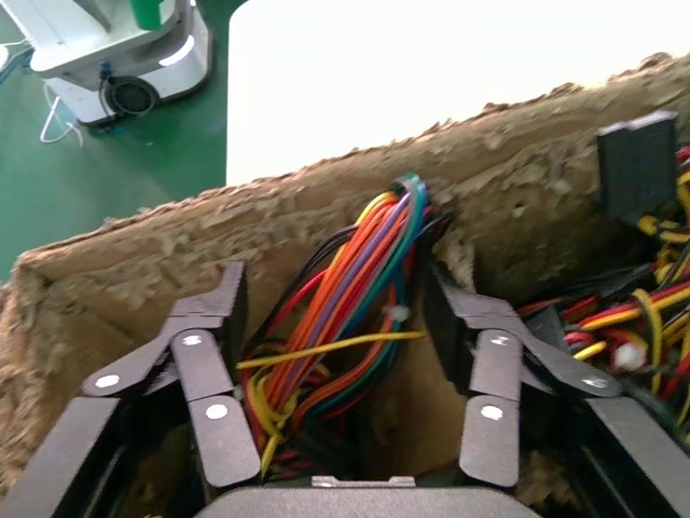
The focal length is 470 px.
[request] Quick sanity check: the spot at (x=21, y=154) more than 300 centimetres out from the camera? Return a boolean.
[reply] false
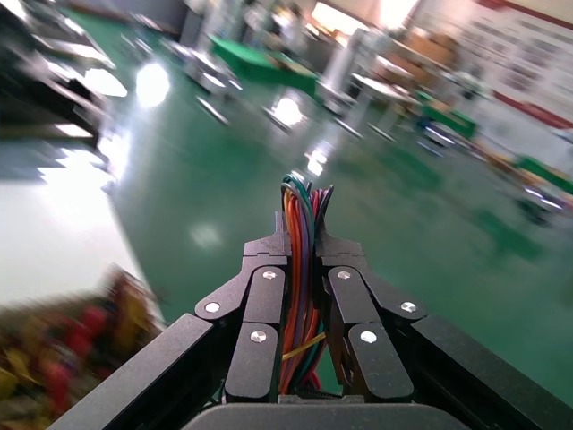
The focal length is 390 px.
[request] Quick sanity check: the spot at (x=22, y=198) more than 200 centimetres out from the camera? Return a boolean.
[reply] false
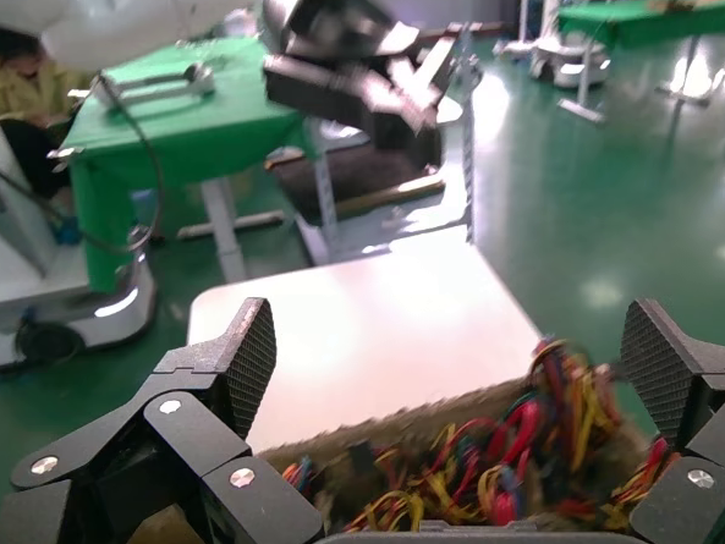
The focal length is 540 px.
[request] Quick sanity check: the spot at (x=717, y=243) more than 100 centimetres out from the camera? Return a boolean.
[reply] true
